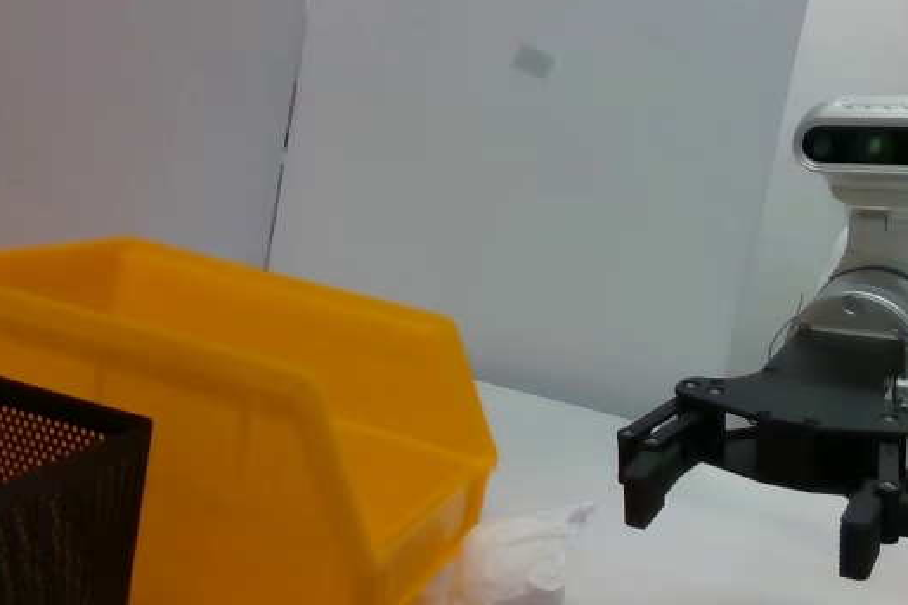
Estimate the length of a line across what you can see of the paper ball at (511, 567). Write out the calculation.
True size ≈ 4.4 cm
Edge pixels: (462, 551), (564, 585)
Size in pixels = √((564 - 462)² + (585 - 551)²) = 108 px
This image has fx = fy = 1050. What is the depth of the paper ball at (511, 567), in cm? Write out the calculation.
Depth = focal length · true size / size in pixels = 1050 · 4.4 / 108 = 42.8 cm
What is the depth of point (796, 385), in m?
0.412
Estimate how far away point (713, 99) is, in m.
0.834
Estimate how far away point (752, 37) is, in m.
0.824
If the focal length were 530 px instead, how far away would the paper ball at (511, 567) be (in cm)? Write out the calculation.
Depth = focal length · true size / size in pixels = 530 · 4.4 / 108 = 21.6 cm
